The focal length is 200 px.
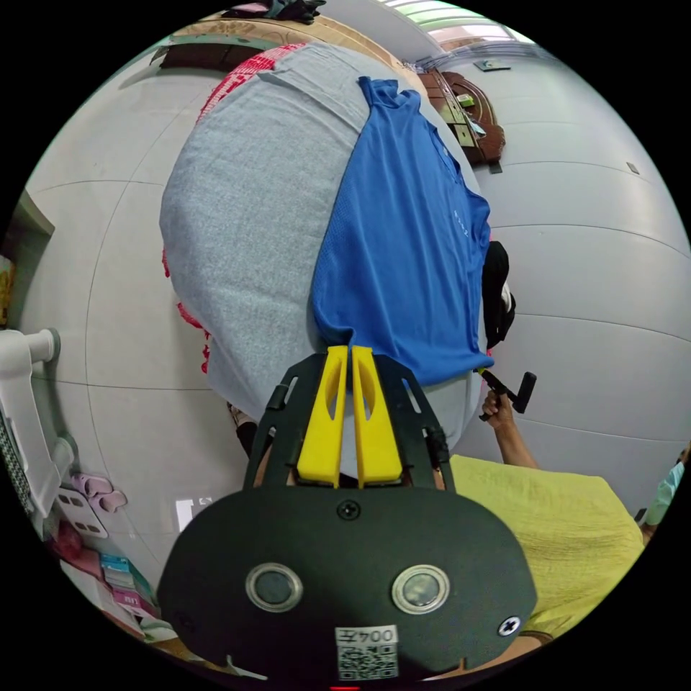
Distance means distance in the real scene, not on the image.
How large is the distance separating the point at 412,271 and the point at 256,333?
215 mm

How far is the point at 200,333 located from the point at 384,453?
920 millimetres

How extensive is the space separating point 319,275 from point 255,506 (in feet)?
0.55

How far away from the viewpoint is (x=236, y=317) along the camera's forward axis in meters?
0.13

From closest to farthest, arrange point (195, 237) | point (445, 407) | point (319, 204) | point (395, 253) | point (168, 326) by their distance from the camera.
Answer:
1. point (195, 237)
2. point (319, 204)
3. point (395, 253)
4. point (445, 407)
5. point (168, 326)

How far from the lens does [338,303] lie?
0.630ft

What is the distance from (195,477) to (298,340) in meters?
1.05

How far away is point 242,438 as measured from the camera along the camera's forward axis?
0.73 m

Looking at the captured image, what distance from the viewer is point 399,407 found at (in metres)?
0.08

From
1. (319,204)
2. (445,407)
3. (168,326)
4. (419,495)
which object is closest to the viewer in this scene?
(419,495)

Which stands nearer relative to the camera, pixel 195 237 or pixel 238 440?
pixel 195 237

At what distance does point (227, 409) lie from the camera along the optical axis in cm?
80.9

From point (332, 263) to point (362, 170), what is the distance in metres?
0.14

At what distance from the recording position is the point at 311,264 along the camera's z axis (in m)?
0.17

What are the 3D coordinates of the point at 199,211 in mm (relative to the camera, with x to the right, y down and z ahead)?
(-105, -97, 96)

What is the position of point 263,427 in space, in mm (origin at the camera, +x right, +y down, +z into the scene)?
(-35, 30, 74)

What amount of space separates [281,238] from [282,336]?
3.18 inches

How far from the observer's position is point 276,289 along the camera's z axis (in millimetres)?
148

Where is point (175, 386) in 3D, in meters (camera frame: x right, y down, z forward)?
(-0.733, 0.144, 0.650)

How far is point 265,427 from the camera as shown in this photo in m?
0.07

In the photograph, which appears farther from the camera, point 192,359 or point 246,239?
point 192,359

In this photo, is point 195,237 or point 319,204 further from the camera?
point 319,204

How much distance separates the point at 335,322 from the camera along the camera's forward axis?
0.20m
